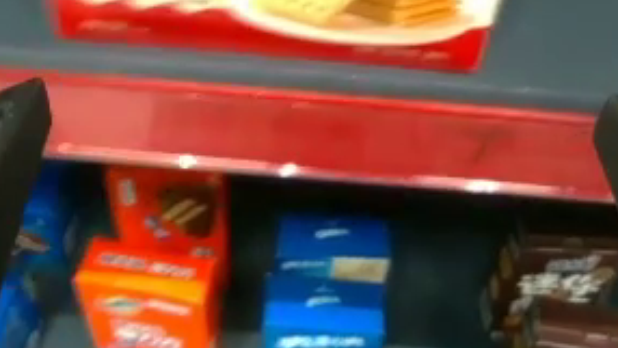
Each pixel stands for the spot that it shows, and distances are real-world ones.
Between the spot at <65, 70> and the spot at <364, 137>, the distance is 139 millimetres.
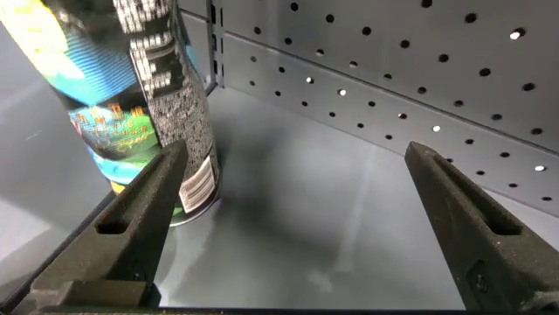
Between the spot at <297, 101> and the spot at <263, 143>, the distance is 45 millimetres.
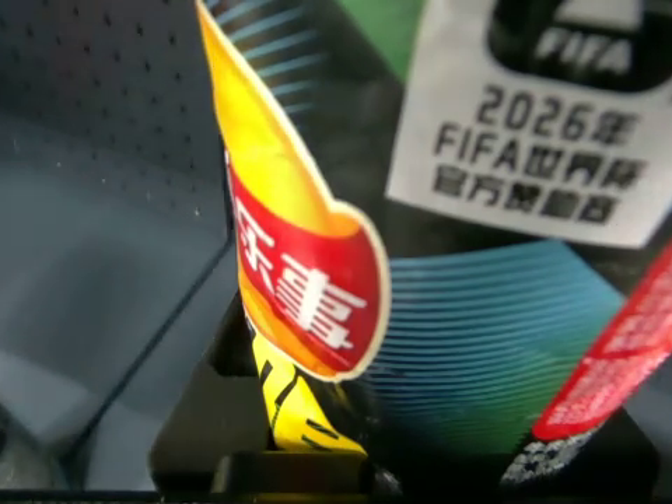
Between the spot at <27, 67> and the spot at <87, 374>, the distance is 250 millimetres.
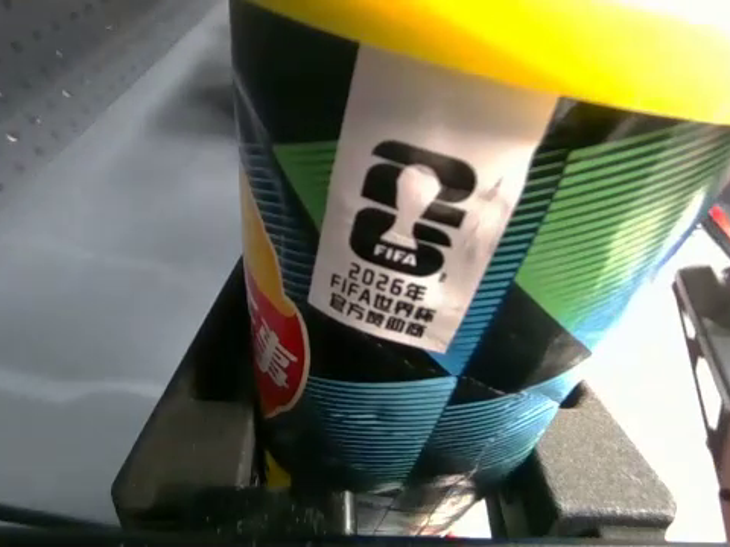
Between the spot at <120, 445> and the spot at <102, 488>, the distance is 19 millimetres.
